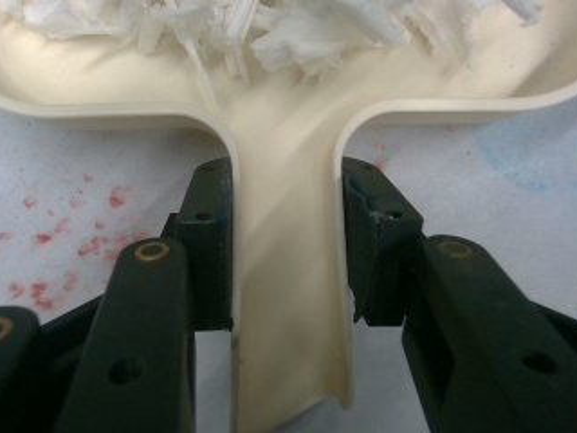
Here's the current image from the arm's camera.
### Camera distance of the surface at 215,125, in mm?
91 millimetres

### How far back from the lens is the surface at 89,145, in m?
0.112 metres

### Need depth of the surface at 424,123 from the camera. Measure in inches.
4.3 inches

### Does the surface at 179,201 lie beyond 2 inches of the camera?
yes

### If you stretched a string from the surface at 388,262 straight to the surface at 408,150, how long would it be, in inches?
1.9 inches

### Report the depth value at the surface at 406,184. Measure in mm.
116 millimetres

